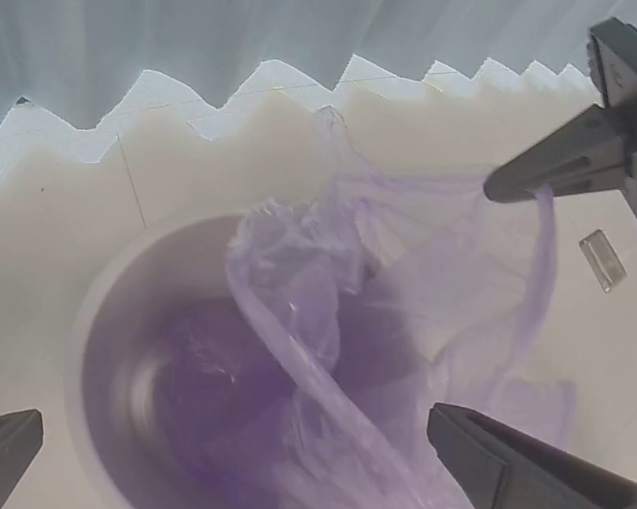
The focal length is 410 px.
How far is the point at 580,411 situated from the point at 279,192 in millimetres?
605

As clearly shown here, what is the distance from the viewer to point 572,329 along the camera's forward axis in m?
0.685

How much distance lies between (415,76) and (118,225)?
2.025ft

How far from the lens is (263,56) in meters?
0.630

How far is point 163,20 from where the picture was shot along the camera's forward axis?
0.468 metres

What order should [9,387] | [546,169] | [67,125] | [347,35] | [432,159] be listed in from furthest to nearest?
[432,159]
[347,35]
[67,125]
[9,387]
[546,169]

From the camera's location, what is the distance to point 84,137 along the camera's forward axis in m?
0.512

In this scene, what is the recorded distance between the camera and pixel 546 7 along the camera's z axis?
791mm

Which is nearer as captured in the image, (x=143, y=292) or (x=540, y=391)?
(x=143, y=292)

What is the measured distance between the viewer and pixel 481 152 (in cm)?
80.1

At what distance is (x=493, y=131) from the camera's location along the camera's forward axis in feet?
2.788

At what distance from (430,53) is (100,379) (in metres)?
0.753

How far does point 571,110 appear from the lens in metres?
1.057

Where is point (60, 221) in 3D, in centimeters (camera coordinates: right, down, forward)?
(-32.6, -3.7, 45.1)

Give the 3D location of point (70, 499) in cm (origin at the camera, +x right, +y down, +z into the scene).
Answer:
(-24.0, 26.2, 33.6)

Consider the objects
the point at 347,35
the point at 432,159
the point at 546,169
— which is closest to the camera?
the point at 546,169

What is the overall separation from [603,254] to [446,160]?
41.8 cm

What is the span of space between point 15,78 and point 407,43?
0.659m

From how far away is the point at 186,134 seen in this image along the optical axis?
577 millimetres

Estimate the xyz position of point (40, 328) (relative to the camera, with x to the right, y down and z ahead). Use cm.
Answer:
(-31.0, 9.2, 39.3)

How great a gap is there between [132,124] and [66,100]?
0.131 m

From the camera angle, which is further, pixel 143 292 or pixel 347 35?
pixel 347 35
